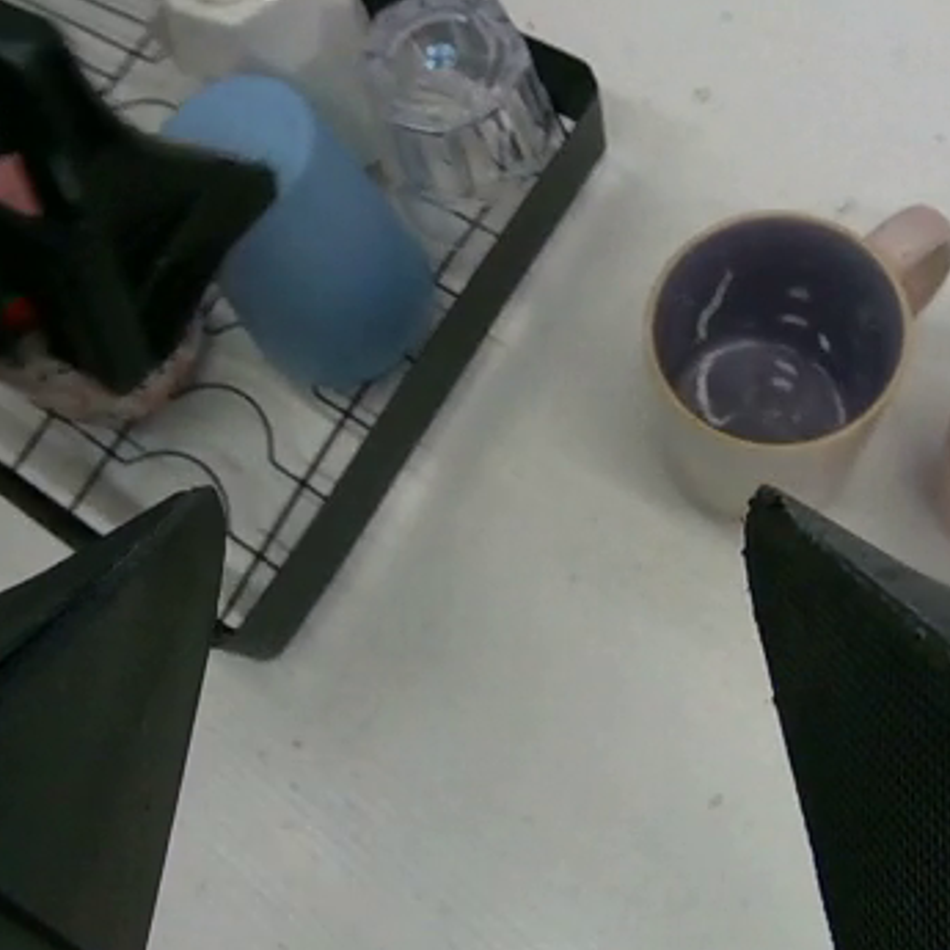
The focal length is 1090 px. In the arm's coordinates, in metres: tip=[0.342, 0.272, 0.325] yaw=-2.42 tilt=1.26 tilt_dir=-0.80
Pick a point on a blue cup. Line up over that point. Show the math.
Blue cup: at (329, 285)
Going straight down, the gripper lands at: (618, 685)
Error right in the picture ≈ -0.094 m
Error up in the picture ≈ 0.136 m
Picture right, in the arm's axes = (cos(yaw), sin(yaw)) = (cos(-2.42), sin(-2.42)) = (-0.751, -0.661)
Picture up, in the arm's axes = (-sin(yaw), cos(yaw)) = (0.661, -0.751)
Move = error right · picture right + error up · picture up = -0.094 · (-0.751, -0.661) + 0.136 · (0.661, -0.751) = (0.160, -0.040) m
Target = tip + move = (0.342, 0.272) + (0.160, -0.040) = (0.502, 0.232) m
Distance to move = √(0.160² + (-0.040)²) = 0.165 m
Lined up before the move (within 0.02 m)? 0.165 ≥ 0.02, so no
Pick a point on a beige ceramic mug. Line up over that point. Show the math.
Beige ceramic mug: at (780, 312)
Going straight down, the gripper lands at: (618, 685)
Error right in the picture ≈ 0.070 m
Error up in the picture ≈ 0.124 m
Picture right, in the arm's axes = (cos(yaw), sin(yaw)) = (cos(-2.42), sin(-2.42)) = (-0.751, -0.661)
Picture up, in the arm's axes = (-sin(yaw), cos(yaw)) = (0.661, -0.751)
Move = error right · picture right + error up · picture up = 0.070 · (-0.751, -0.661) + 0.124 · (0.661, -0.751) = (0.029, -0.139) m
Target = tip + move = (0.342, 0.272) + (0.029, -0.139) = (0.371, 0.133) m
Distance to move = √(0.029² + (-0.139)²) = 0.142 m
Lined up before the move (within 0.02 m)? 0.142 ≥ 0.02, so no
